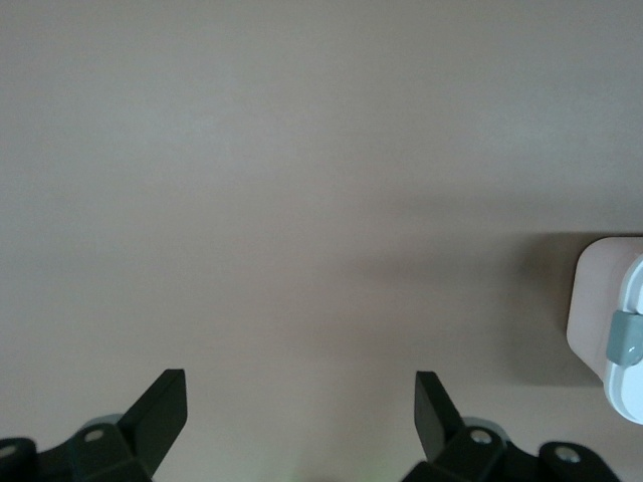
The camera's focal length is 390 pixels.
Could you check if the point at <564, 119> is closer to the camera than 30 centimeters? Nope
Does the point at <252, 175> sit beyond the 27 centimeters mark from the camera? Yep
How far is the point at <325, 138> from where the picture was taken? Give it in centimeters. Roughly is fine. 56
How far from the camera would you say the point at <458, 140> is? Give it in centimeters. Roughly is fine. 56
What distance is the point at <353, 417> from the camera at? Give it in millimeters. 652
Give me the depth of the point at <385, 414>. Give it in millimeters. 650
